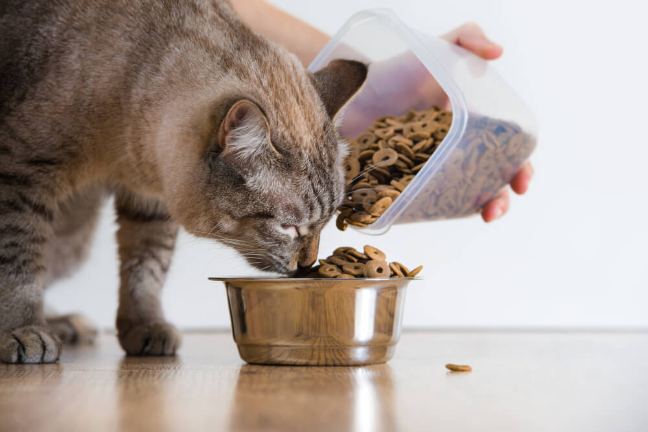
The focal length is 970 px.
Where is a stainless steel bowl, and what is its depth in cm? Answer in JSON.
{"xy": [316, 318], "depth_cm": 56.1}
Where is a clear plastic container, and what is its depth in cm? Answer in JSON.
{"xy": [468, 96], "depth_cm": 63.1}
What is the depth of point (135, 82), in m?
0.630
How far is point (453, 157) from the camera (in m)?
0.625
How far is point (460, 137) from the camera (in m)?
0.613
